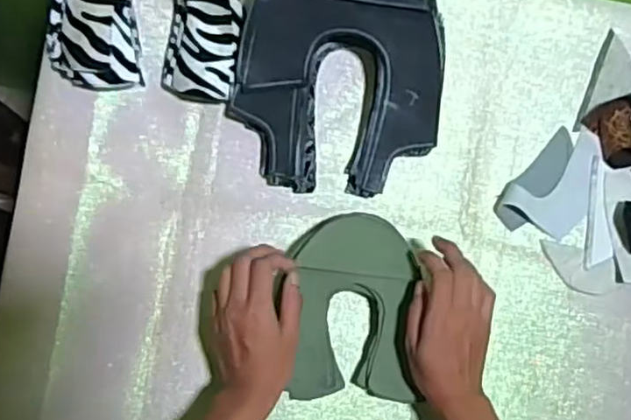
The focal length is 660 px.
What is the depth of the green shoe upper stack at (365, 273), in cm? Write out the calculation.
Opposite edges: (368, 213), (370, 395)
Physical span ≈ 17.4 cm
Span in the image = √((370 − 368)² + (395 − 213)²) = 182 px
Distance = focal length × physical span ÷ span in the image = 660 × 17.4 ÷ 182 = 63.1 cm
